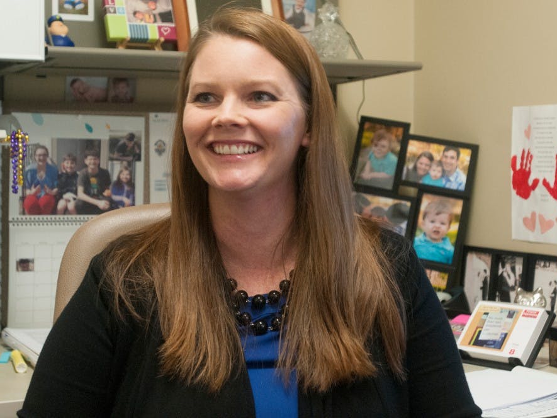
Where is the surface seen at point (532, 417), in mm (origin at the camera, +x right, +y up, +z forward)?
(438, -358, 1400)

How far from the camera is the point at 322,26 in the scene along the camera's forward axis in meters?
2.20

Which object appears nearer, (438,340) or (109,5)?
(438,340)

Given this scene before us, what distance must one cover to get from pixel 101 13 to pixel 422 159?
3.19 ft

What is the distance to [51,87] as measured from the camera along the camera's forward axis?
7.06ft

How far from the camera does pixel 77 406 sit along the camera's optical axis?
120 cm

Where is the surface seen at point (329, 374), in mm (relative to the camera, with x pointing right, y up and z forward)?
(76, -247, 1212)

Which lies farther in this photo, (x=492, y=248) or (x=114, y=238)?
(x=492, y=248)

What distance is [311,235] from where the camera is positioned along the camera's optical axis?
1.32 metres

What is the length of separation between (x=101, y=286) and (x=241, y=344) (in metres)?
0.23

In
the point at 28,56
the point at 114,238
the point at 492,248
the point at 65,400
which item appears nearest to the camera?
the point at 65,400

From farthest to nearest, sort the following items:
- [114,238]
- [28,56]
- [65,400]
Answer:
1. [28,56]
2. [114,238]
3. [65,400]

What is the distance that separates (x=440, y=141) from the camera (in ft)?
7.63

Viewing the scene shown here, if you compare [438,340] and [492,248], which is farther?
[492,248]

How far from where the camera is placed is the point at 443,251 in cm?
230

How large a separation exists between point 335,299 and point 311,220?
0.13m

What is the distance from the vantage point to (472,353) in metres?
1.80

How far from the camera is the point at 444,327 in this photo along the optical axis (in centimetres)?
134

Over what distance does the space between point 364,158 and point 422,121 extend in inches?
9.6

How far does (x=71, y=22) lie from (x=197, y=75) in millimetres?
988

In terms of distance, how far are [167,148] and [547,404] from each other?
121 centimetres

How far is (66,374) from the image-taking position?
1.19 metres

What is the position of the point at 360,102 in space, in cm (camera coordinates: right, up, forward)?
(25, 32, 248)
